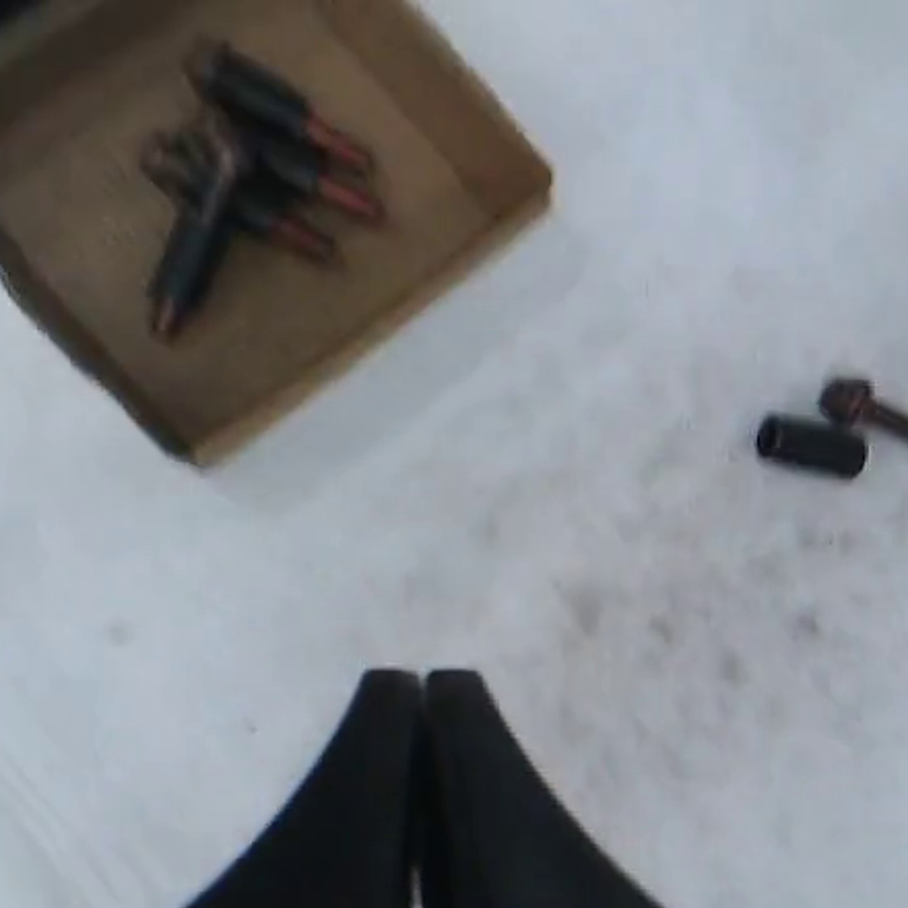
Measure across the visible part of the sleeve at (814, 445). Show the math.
Actual size ≈ 4.1 cm
Edges: (757, 431), (867, 458)
Apparent size = sqrt((867 - 757)^2 + (458 - 431)^2) = 113 px
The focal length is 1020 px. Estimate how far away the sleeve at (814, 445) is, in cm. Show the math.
Depth = focal length * actual size / apparent size = 1020 * 4.1 / 113 = 37.0 cm
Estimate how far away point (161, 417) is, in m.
0.349
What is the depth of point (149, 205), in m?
0.367
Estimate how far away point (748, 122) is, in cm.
40.8
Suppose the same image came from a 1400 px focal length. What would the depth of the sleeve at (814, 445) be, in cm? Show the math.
Depth = focal length * actual size / apparent size = 1400 * 4.1 / 113 = 50.8 cm
